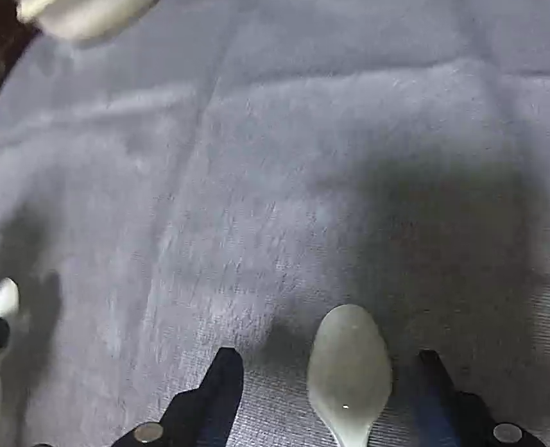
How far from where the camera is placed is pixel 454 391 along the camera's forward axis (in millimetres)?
87

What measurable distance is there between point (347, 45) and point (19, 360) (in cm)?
27.1

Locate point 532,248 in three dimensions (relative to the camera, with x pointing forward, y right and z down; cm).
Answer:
(12.7, 9.7, 0.8)

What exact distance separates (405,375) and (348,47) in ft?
0.57

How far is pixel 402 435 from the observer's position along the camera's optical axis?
0.12 metres

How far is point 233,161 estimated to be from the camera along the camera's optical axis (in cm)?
19.6

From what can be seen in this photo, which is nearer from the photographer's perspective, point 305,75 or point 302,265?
point 302,265

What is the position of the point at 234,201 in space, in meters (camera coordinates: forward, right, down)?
(0.184, -0.019, -0.010)

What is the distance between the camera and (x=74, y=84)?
1.029ft

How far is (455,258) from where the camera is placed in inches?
5.40

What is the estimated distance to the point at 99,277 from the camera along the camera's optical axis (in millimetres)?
197

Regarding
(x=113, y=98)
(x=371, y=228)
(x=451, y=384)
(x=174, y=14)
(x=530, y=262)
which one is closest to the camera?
(x=451, y=384)

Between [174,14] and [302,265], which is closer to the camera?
[302,265]

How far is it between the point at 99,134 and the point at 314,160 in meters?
0.17

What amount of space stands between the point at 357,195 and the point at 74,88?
0.932 ft

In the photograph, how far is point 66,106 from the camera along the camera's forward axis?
0.30 meters

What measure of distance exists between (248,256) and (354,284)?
0.05 meters

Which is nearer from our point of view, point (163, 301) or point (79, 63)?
point (163, 301)

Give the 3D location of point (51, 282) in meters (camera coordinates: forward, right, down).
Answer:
(0.212, -0.138, 0.033)

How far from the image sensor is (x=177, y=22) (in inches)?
11.48

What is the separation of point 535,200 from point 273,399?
0.430 ft

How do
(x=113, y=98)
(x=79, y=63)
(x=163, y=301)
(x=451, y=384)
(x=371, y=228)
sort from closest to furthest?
(x=451, y=384)
(x=371, y=228)
(x=163, y=301)
(x=113, y=98)
(x=79, y=63)

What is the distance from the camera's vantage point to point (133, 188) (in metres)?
0.21
